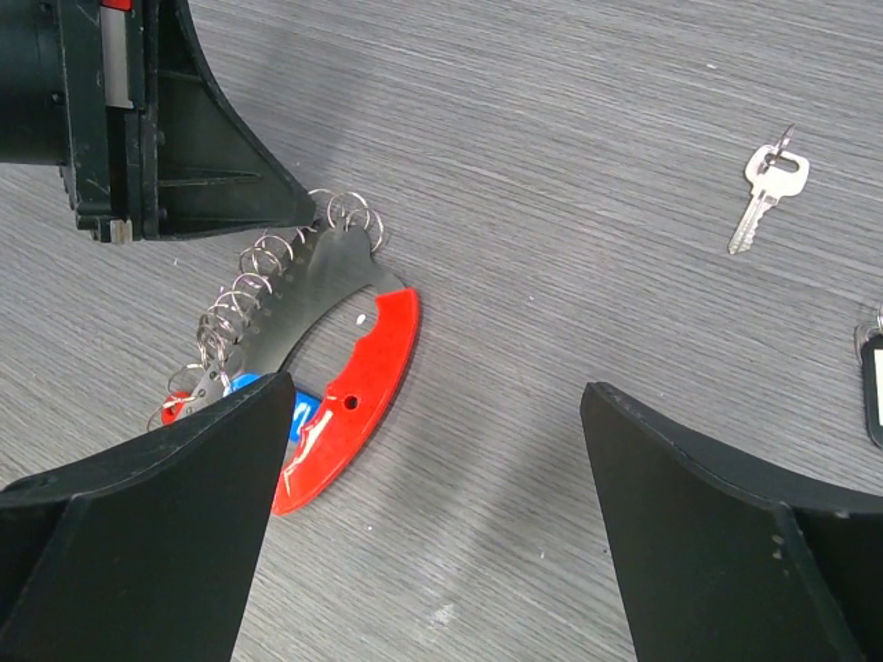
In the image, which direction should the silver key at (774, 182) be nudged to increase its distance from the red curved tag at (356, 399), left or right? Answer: Right
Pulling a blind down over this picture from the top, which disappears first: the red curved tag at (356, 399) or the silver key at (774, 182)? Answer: The silver key
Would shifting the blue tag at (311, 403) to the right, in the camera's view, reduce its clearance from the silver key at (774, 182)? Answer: Yes
